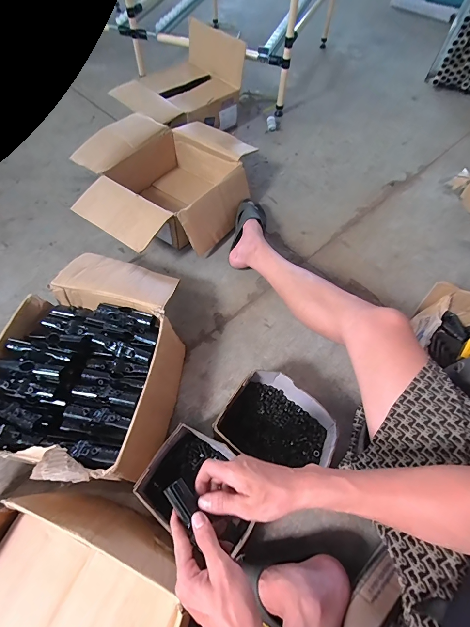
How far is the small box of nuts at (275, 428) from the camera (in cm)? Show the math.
Edges: (213, 426), (336, 426)
Physical size ≈ 24.5 cm
Apparent size = 336 - 213 = 123 px
Focal length ≈ 310 px
Distance = focal length * physical size / apparent size = 310 * 24.5 / 123 = 61.7 cm
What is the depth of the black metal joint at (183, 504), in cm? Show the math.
Edges: (166, 488), (191, 528)
Physical size ≈ 6.1 cm
Apparent size = sqrt((191 - 166)^2 + (528 - 488)^2) = 47 px
Distance = focal length * physical size / apparent size = 310 * 6.1 / 47 = 40.2 cm
